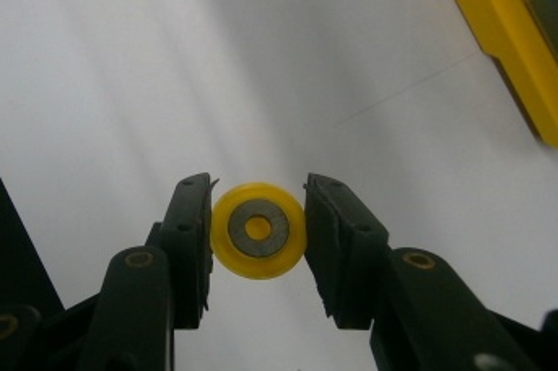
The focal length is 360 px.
The real-world width of the small yellow wheel seen at <233, 248> is close to 23 mm.
The small yellow wheel seen at <233, 248> sits 88 mm from the camera.
